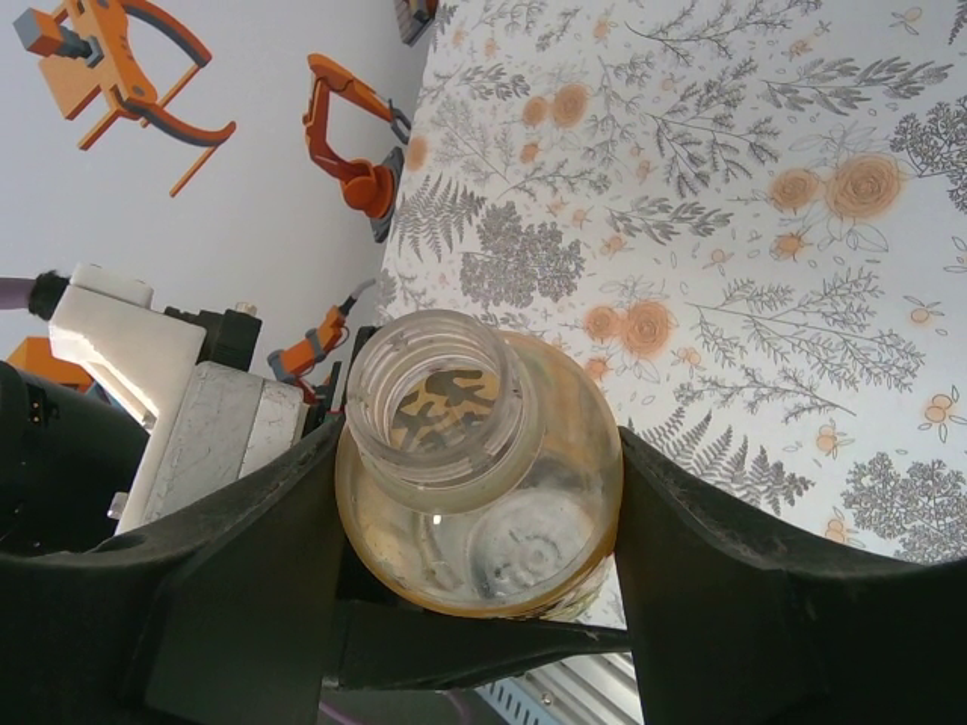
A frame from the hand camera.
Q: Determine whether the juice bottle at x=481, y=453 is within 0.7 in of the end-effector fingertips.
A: No.
